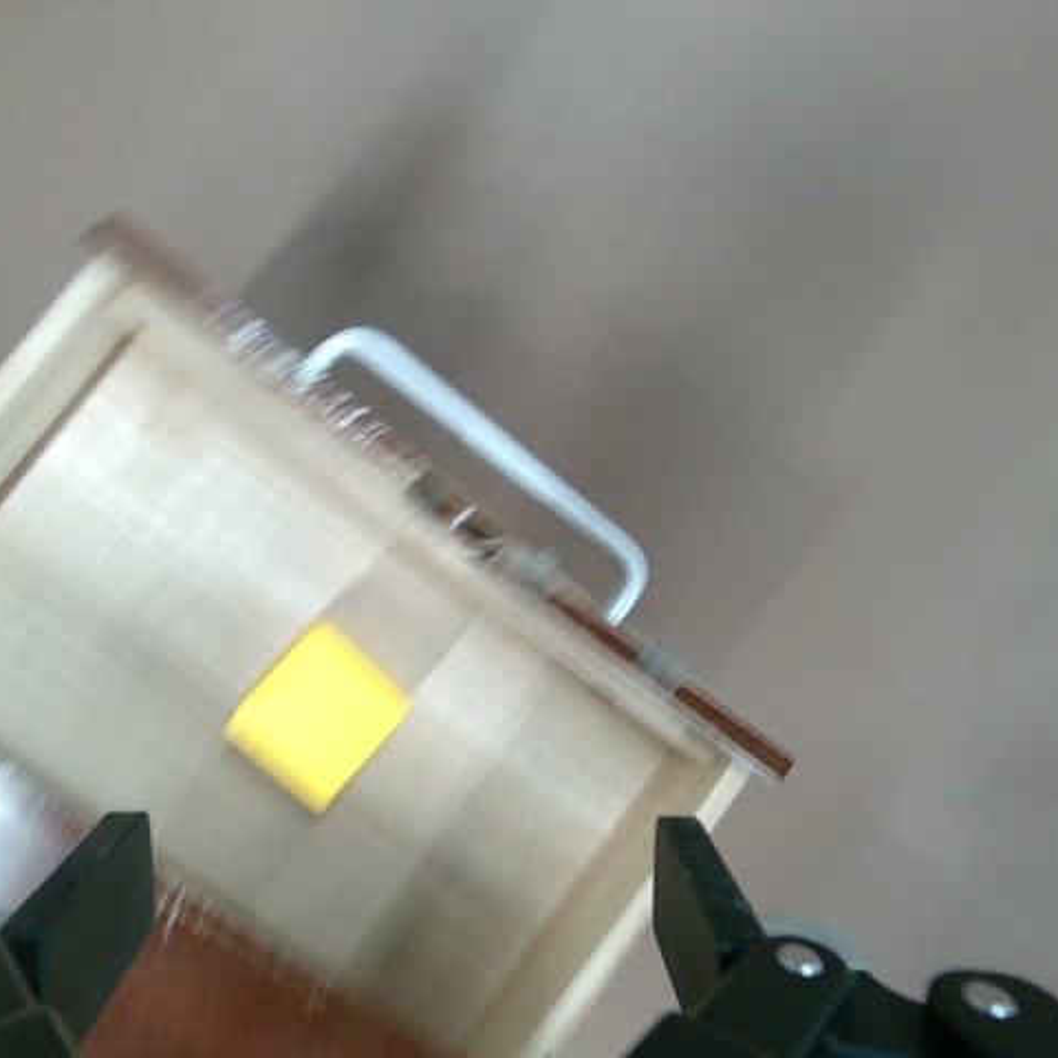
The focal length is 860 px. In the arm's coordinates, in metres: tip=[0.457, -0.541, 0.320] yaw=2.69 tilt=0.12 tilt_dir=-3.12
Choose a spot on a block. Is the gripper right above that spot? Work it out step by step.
Block: at (318, 713)
Spot straight below the gripper: (383, 688)
Error right in the picture ≈ -0.025 m
Error up in the picture ≈ -0.008 m
Picture right, in the arm's axes = (cos(yaw), sin(yaw)) = (cos(2.69), sin(2.69)) = (-0.900, 0.436)
Picture up, in the arm's axes = (-sin(yaw), cos(yaw)) = (-0.436, -0.900)
Move = error right × picture right + error up × picture up = -0.025 × (-0.900, 0.436) + (-0.008) × (-0.436, -0.900) = (0.026, -0.004) m
New position = tip + move = (0.457, -0.541) + (0.026, -0.004) = (0.483, -0.545) m
Distance to move = √(0.026² + (-0.004)²) = 0.026 m
Lined up (within 0.02 m)? 0.026 ≥ 0.02, so no
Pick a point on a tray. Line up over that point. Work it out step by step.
Tray: at (73, 596)
Spot straight below the gripper: (383, 688)
Error right in the picture ≈ -0.117 m
Error up in the picture ≈ 0.038 m
Picture right, in the arm's axes = (cos(yaw), sin(yaw)) = (cos(2.69), sin(2.69)) = (-0.900, 0.436)
Picture up, in the arm's axes = (-sin(yaw), cos(yaw)) = (-0.436, -0.900)
Move = error right × picture right + error up × picture up = -0.117 × (-0.900, 0.436) + 0.038 × (-0.436, -0.900) = (0.089, -0.085) m
New position = tip + move = (0.457, -0.541) + (0.089, -0.085) = (0.546, -0.626) m
Distance to move = √(0.089² + (-0.085)²) = 0.123 m
Lined up before moving (within 0.02 m)? 0.123 ≥ 0.02, so no
